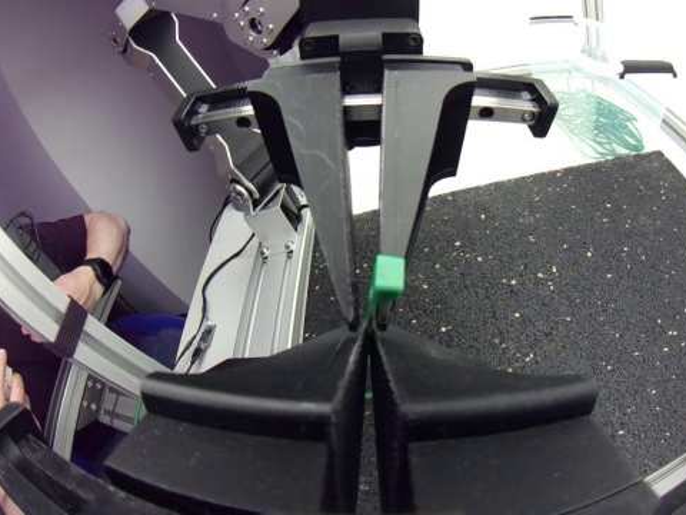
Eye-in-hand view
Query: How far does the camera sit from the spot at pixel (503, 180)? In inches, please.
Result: 15.9in
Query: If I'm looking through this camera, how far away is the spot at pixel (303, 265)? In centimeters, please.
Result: 42.3cm
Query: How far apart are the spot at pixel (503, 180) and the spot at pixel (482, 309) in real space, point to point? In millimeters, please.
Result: 204mm
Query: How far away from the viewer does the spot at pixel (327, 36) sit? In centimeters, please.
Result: 10.0cm
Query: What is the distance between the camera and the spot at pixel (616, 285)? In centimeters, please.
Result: 25.2cm
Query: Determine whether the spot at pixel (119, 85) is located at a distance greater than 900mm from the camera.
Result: Yes
